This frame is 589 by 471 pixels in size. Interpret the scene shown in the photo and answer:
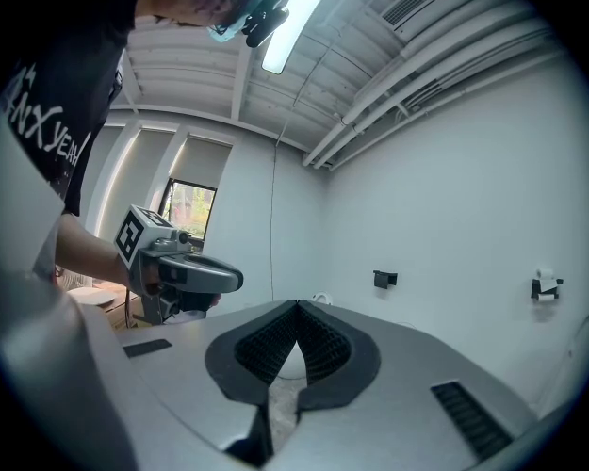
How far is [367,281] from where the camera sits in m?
1.261

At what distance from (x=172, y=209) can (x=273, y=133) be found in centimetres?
175.9

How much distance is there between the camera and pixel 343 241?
1685 mm

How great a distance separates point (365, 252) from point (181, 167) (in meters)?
2.568

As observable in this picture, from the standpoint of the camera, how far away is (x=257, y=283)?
1696mm

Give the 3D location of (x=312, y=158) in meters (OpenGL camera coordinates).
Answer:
(0.257, 1.116, -1.900)

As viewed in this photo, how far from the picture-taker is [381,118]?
1311 millimetres

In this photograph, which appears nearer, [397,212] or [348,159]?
[397,212]

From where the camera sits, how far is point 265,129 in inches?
66.31

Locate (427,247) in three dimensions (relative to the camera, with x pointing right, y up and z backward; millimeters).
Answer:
(978, -95, -818)

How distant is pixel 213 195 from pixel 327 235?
169.5 cm

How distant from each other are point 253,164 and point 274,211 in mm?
730

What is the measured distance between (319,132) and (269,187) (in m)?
1.120

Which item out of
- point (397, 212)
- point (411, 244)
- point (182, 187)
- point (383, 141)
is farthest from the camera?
point (182, 187)

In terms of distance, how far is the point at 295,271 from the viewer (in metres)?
1.892

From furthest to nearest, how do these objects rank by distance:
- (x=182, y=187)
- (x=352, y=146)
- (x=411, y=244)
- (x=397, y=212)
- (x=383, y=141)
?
(x=352, y=146)
(x=182, y=187)
(x=383, y=141)
(x=397, y=212)
(x=411, y=244)

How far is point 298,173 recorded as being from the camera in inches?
80.68

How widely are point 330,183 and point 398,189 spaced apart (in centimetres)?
121.5

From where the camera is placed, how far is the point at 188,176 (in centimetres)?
160.3

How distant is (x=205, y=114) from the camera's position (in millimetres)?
1346

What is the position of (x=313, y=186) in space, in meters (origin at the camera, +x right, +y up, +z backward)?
(0.293, 0.772, -2.130)

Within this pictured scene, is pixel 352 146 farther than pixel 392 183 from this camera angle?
Yes

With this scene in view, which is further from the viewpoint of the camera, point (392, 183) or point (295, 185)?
point (295, 185)
